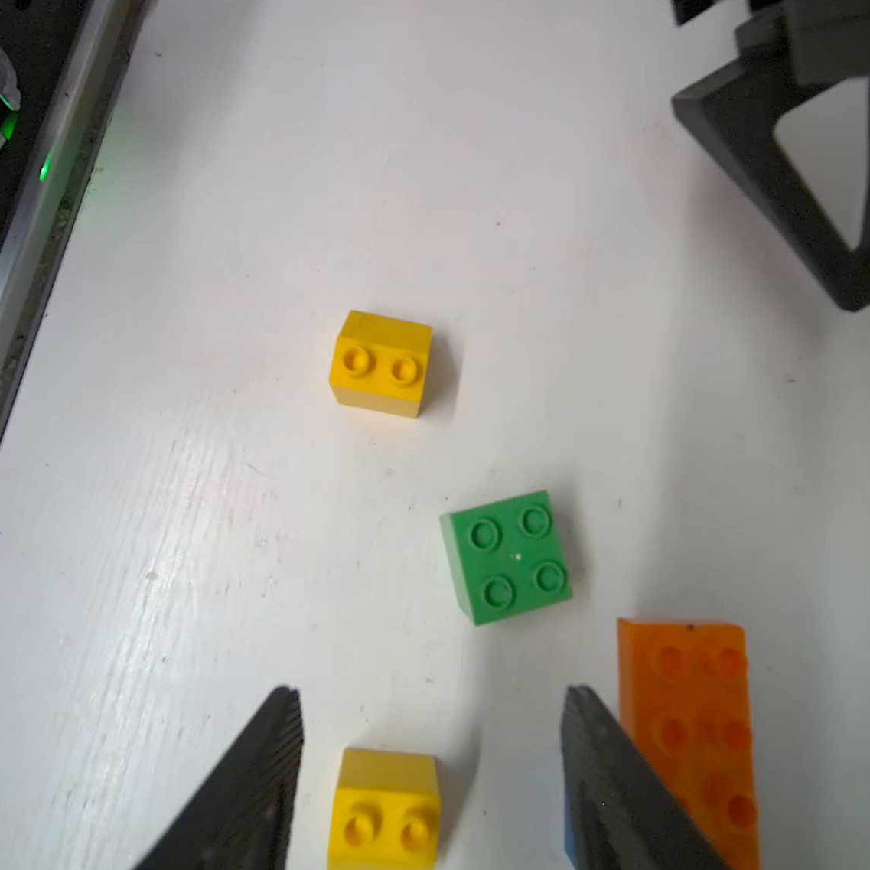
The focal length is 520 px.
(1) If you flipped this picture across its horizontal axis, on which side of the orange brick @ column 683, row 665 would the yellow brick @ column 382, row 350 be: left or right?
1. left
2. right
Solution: 1. left
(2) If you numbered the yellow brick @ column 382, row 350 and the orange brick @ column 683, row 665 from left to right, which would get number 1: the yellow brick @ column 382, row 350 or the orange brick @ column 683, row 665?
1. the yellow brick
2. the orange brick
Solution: 1. the yellow brick
